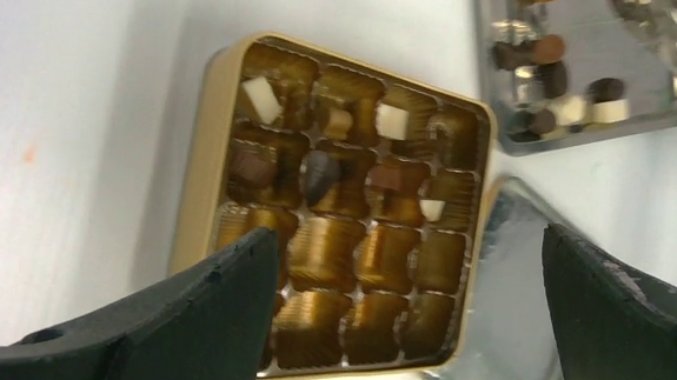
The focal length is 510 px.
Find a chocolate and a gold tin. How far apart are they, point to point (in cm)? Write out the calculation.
Chocolate: at (322, 168), depth: about 29.4 cm
Gold tin: at (374, 262), depth: about 32.7 cm
Offset in the image plane: about 6.6 cm
Depth offset = 32.7 - 29.4 = 3.3 cm
Distance = sqrt(offset in the image plane^2 + depth offset^2) = sqrt(6.6^2 + 3.3^2) = 7.4 cm
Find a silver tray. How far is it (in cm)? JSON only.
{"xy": [606, 53], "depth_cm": 52.2}
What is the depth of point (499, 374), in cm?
44.8
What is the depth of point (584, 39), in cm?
49.8
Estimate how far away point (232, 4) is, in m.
0.298
